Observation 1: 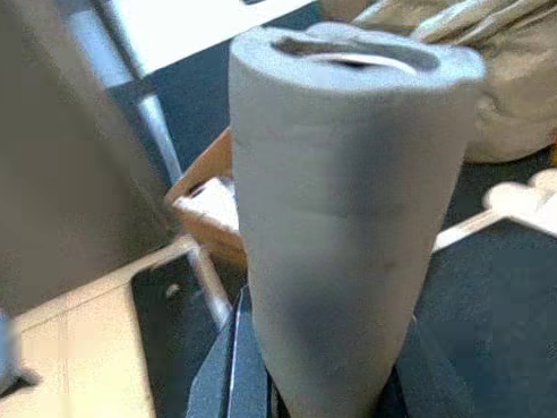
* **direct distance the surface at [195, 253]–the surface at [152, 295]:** 142 mm.
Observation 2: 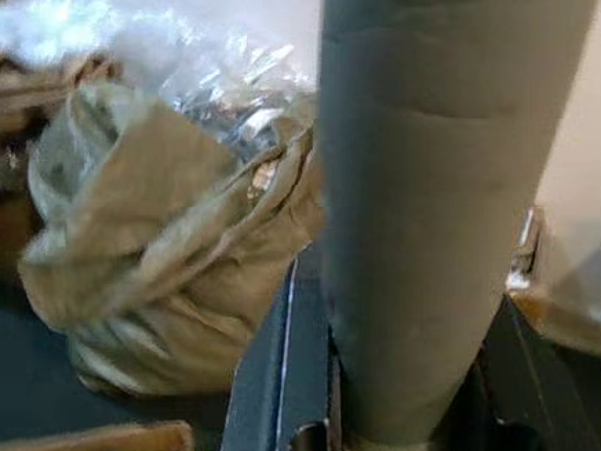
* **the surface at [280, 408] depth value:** 68 mm.
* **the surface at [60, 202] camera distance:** 872 mm.
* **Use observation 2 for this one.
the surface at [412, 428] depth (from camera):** 77 mm.
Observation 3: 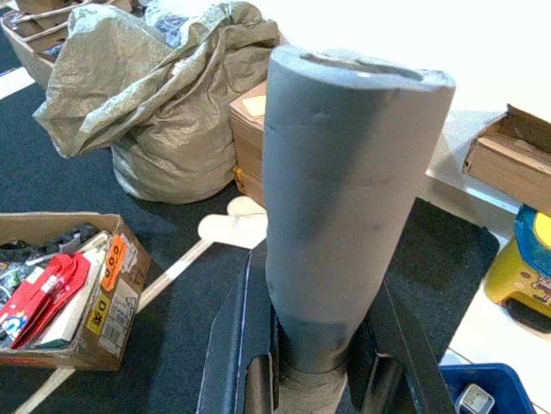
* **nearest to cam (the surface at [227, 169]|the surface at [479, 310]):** The surface at [479, 310].
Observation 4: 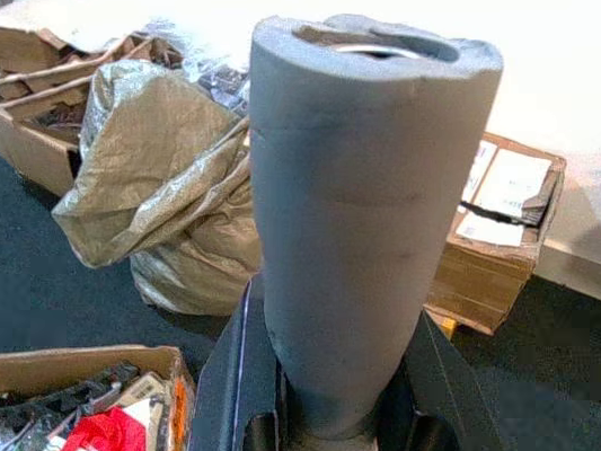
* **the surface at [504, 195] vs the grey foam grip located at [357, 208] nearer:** The grey foam grip located at [357, 208].
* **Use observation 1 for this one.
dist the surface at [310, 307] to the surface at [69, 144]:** 958 mm.
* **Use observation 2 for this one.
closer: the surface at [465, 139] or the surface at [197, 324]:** The surface at [465, 139].
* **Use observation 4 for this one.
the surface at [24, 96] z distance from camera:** 1028 mm.
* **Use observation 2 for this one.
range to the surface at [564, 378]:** 73 mm.
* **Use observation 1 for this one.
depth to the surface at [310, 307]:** 59 mm.
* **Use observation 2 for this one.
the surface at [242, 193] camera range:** 854 mm.
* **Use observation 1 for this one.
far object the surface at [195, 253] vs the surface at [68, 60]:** The surface at [195, 253].
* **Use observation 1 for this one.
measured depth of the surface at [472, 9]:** 848 mm.
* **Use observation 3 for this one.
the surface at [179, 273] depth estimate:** 934 mm.
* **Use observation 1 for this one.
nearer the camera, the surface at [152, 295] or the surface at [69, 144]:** The surface at [69, 144].
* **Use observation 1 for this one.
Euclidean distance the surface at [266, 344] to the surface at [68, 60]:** 896 mm.
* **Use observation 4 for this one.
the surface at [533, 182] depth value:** 855 mm.
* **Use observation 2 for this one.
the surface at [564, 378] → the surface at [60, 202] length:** 893 mm.
